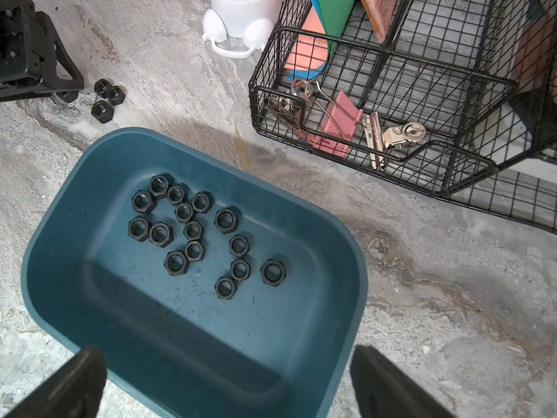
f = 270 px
From this vantage point, how far off is the spot at 205,379? Don't use digits.
Answer:
twenty-two centimetres
Tell me if the teal storage box near 359,268 is beyond 30 centimetres from the camera.
Answer:
no
how far is the teal storage box near 359,268 from the spot at 463,298 in real life
Don't use digits.
Answer:
thirteen centimetres
If I'm looking through this camera, how far away is the spot at 217,358? Don't use digits.
Answer:
twenty-three centimetres
How far off is the spot at 114,26 from whoever took this picture? Don't use digits.
Answer:
thirty-two centimetres
closer one? the spot at 369,350 / the spot at 267,304
Answer:
the spot at 369,350
How far does the spot at 0,195 lie from the point of view of this shot? Don't use digits.
Answer:
twenty-six centimetres
